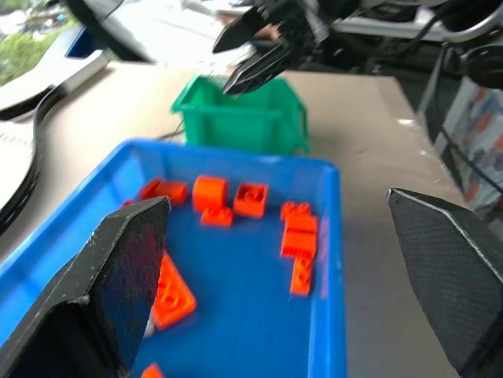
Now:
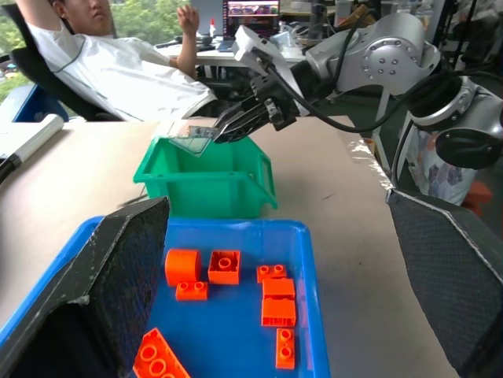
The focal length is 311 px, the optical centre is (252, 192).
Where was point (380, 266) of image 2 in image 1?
hidden
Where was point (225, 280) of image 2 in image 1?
[249, 211]
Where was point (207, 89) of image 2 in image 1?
[249, 45]
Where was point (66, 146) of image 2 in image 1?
[110, 81]
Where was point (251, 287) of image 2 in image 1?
[274, 221]
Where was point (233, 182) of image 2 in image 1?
[268, 120]
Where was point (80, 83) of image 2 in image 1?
[126, 26]
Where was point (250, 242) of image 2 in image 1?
[278, 178]
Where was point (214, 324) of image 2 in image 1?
[235, 248]
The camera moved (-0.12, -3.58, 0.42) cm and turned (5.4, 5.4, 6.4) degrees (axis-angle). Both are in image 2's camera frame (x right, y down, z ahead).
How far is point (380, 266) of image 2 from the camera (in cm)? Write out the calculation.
In image 1: hidden, so can't triangulate
Depth ≈ 32.7 cm
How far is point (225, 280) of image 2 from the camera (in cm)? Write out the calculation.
In image 1: (249, 211)
Lens distortion: small
With the camera's turn undone = (249, 211) rotated by (-5.4, -5.4, -6.4) degrees = (223, 243)
Parallax in y = 243 − 280 = -37 px
Pixels from centre = 243 − 192 = 51 px
Depth = (focal length × move down − pixels from centre × move ahead) / parallax = (311 × (-3.58) − 51 × 0.42) / (-37) = (-1113.38 − 21.42) / (-37) = -1134.8 / (-37) = 30.7 cm
